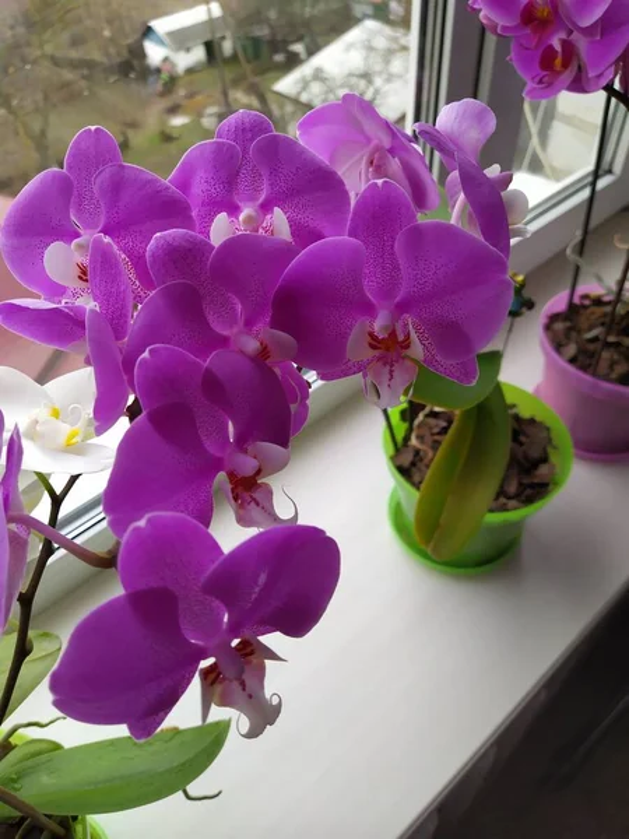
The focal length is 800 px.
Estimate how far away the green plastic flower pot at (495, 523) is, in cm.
85.4
